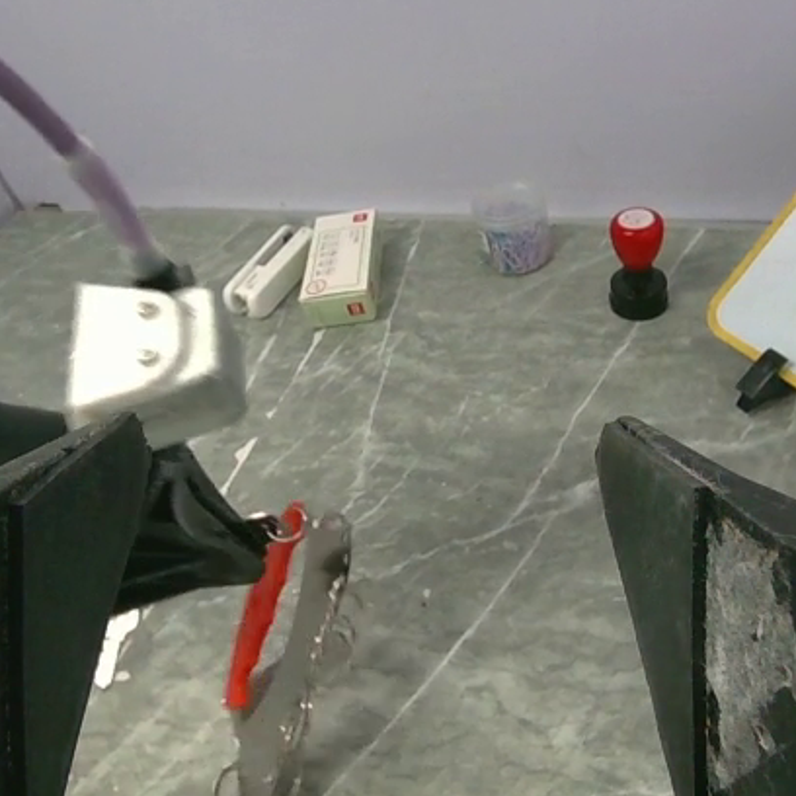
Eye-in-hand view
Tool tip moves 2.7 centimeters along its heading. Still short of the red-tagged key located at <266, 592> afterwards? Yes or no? Yes
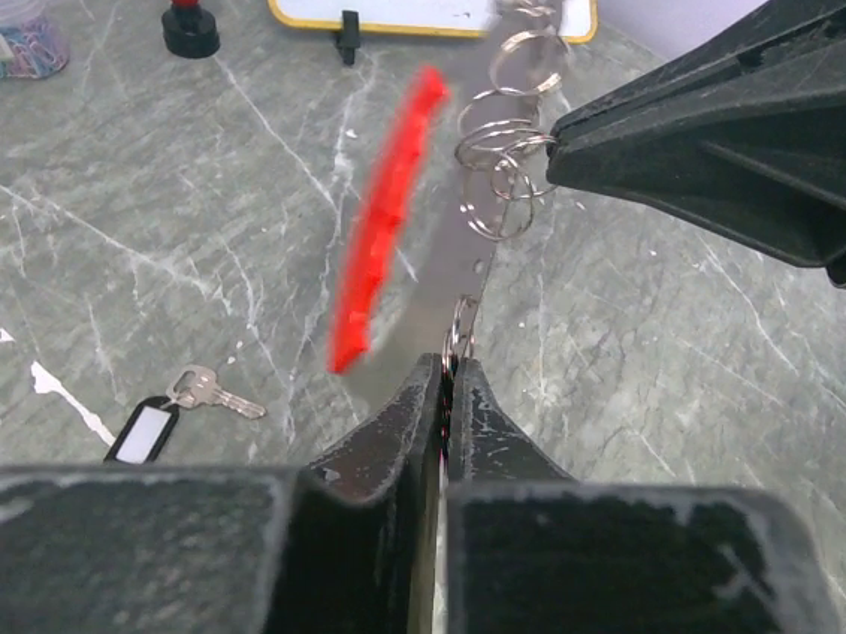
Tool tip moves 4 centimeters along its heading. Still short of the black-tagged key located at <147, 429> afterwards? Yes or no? Yes
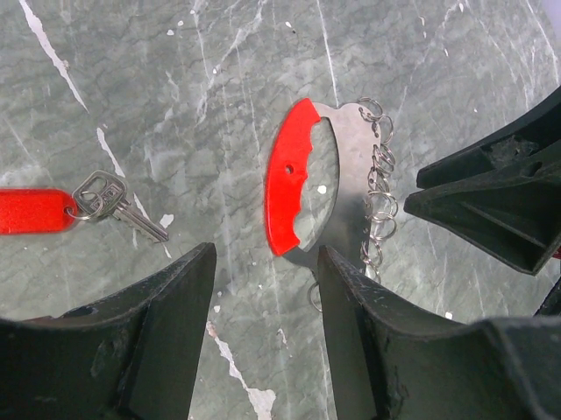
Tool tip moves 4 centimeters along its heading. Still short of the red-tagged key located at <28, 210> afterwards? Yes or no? No
